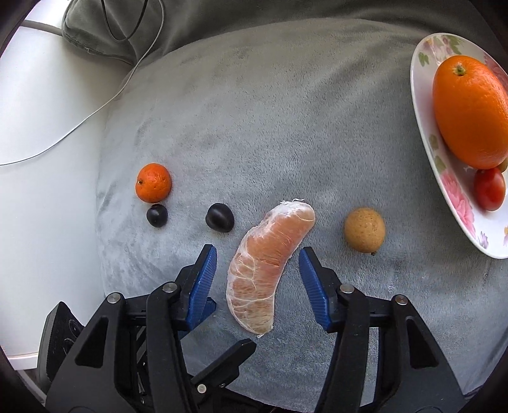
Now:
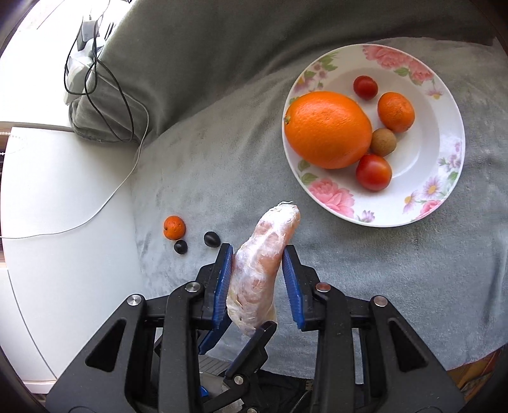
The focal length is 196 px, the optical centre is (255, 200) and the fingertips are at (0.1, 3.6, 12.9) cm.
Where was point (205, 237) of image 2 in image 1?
[210, 212]
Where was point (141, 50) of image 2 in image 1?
out of view
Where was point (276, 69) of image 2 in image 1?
[374, 20]
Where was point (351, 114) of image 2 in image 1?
out of view
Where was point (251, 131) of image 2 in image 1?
[338, 66]
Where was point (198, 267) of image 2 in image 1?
[180, 259]
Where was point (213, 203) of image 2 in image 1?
[236, 156]
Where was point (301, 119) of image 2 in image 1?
[480, 82]
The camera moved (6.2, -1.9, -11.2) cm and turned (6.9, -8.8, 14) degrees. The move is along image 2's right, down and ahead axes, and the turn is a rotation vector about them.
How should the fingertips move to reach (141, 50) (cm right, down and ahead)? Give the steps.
Match in image 1: out of view, so can't triangulate
Estimated depth ≈ 16.0 cm
Right of the camera ≈ -14.3 cm
Down from the camera ≈ -18.8 cm
From the fingertips = (right, down, depth) - fingertips = (-14.3, -18.8, 16.0) - (0.1, 3.6, 12.9) = (-14.4, -22.4, 3.1) cm
Between the fingers? no
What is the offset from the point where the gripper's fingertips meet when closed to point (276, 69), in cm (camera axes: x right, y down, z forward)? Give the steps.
Match in image 1: (374, 20)
Lens distortion: too large to triangulate
Estimated depth ≈ 22.6 cm
Right of the camera ≈ 3.0 cm
Down from the camera ≈ -18.1 cm
From the fingertips = (right, down, depth) - fingertips = (3.0, -18.1, 22.6) - (0.1, 3.6, 12.9) = (2.9, -21.7, 9.7) cm
Between the fingers? no
